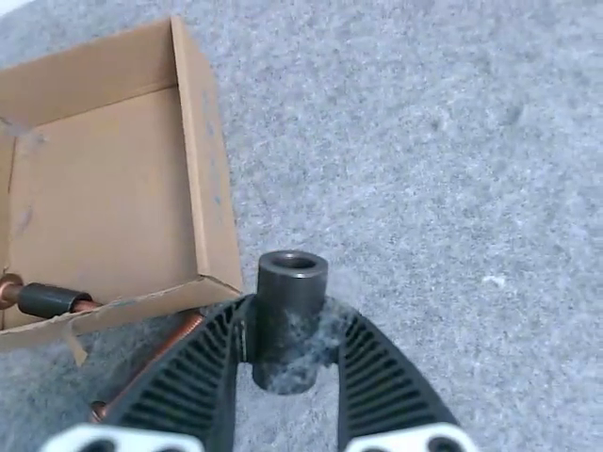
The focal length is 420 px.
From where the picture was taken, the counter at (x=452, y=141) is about 0.239 m away.
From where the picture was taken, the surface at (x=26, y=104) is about 0.274 m away.
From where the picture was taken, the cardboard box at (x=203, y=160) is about 0.212 m away.
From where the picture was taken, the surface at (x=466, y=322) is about 0.207 m away.
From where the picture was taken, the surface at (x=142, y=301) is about 0.192 m away.
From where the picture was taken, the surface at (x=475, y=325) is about 0.206 m away.
